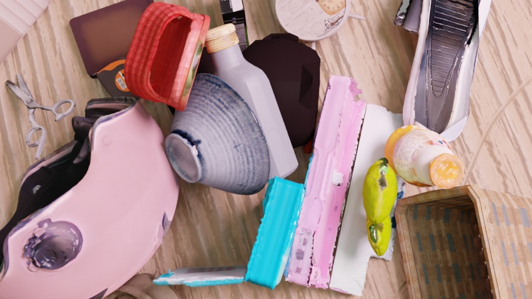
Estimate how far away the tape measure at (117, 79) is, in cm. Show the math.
Edges: (117, 59), (126, 97)
Real size parallel to the image plane ≈ 4.9 cm
Size in pixels = √((126 - 117)² + (97 - 59)²) = 39 px
Focal length ≈ 570 px
Distance from the camera = focal length × real size / size in pixels = 570 × 4.9 / 39 = 71.6 cm
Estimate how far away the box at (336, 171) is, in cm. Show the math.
Edges: (354, 80), (307, 285)
Real size parallel to the image plane ≈ 24.4 cm
Size in pixels = √((354 - 307)² + (285 - 80)²) = 210 px
Distance from the camera = focal length × real size / size in pixels = 570 × 24.4 / 210 = 66.2 cm
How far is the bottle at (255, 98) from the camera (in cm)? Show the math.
Edges: (216, 26), (293, 172)
Real size parallel to the image plane ≈ 16.9 cm
Size in pixels = √((293 - 216)² + (172 - 26)²) = 165 px
Distance from the camera = focal length × real size / size in pixels = 570 × 16.9 / 165 = 58.4 cm
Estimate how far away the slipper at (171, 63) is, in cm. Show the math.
Edges: (180, 5), (149, 100)
Real size parallel to the image plane ≈ 10.5 cm
Size in pixels = √((180 - 149)² + (100 - 5)²) = 100 px
Distance from the camera = focal length × real size / size in pixels = 570 × 10.5 / 100 = 59.9 cm
